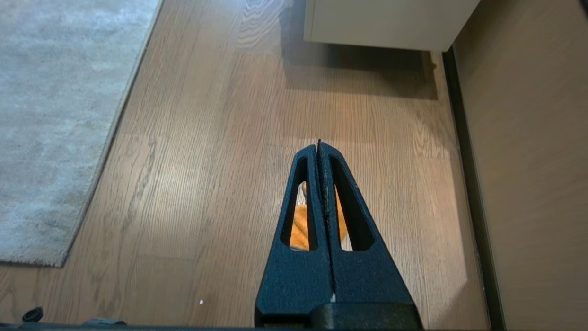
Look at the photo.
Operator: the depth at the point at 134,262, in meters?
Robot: 0.648
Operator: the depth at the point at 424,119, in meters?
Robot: 0.843
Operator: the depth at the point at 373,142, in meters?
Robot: 0.796
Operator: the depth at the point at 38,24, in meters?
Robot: 0.907
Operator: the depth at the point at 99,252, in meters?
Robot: 0.653
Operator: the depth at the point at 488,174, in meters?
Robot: 0.671
